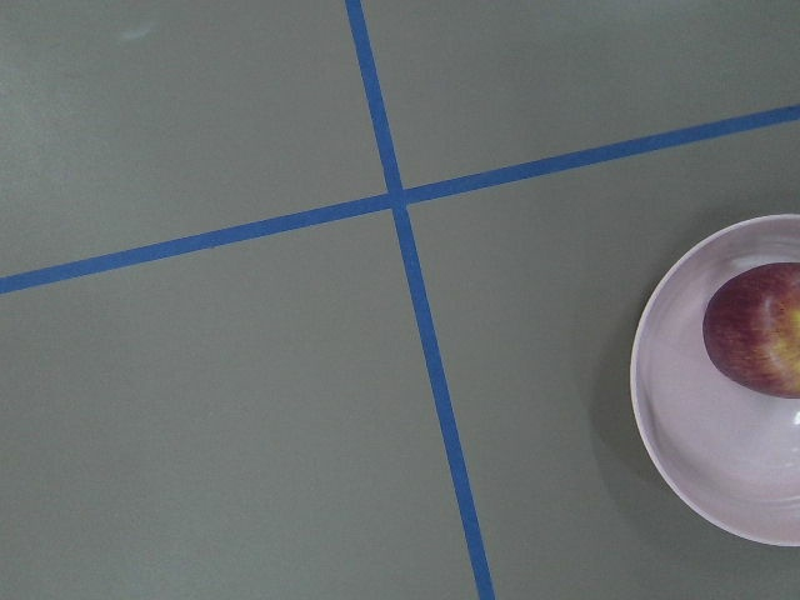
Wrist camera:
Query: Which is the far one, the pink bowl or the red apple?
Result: The pink bowl.
